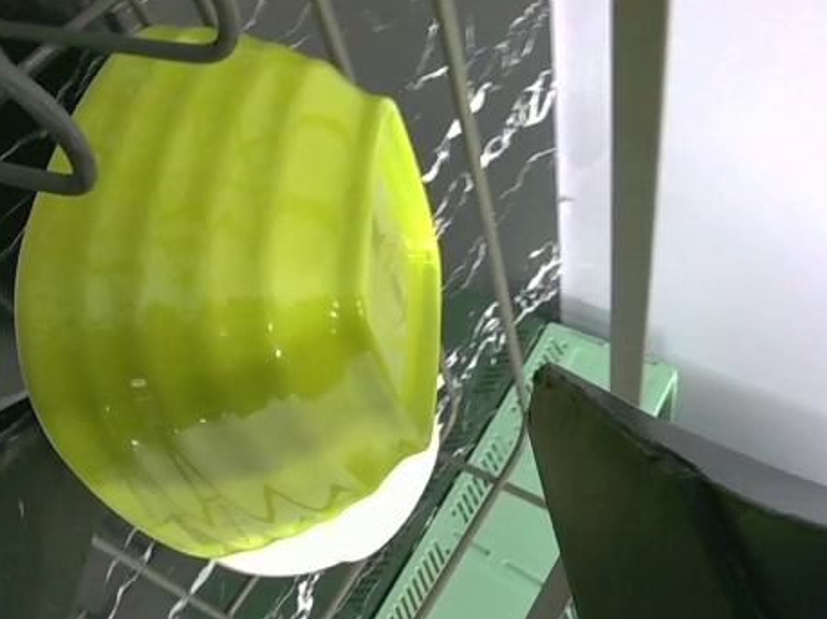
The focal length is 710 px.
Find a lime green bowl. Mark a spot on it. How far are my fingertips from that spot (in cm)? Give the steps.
Where the fingertips would meet: pixel (320, 378), depth ≈ 14.9 cm
Lime green bowl: pixel (232, 305), depth ≈ 9.4 cm
Forward = object depth - fingertip depth = 9.4 - 14.9 = -5.5 cm
Right of the fingertips ≈ -1.1 cm
Down from the fingertips ≈ -1.7 cm
Total distance = sqrt(forward^2 + right^2 + down^2) = sqrt((-5.5)^2 + (-1.1)^2 + (-1.7)^2) = 5.9 cm
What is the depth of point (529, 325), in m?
0.471
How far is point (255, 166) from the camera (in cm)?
10.1
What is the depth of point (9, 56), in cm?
15.2
